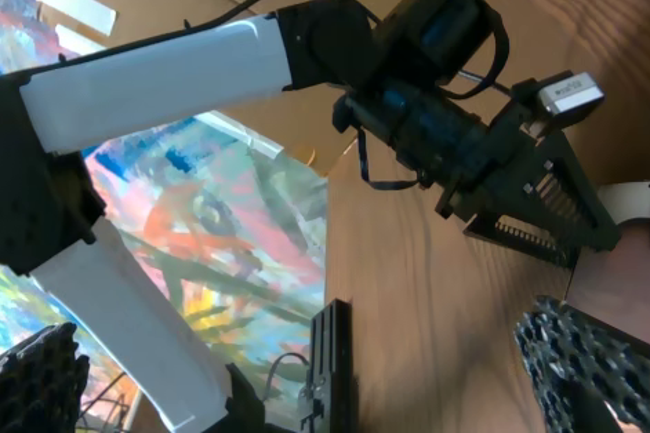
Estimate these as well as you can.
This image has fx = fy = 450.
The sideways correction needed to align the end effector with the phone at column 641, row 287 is 21.9 cm right.
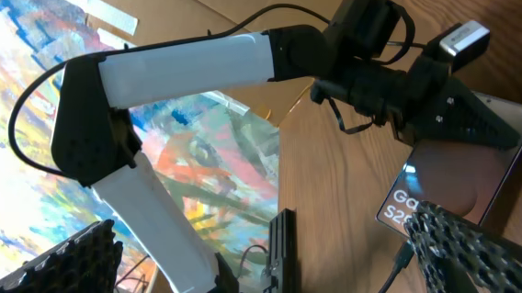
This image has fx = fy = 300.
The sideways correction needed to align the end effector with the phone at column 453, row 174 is 19.4 cm right.
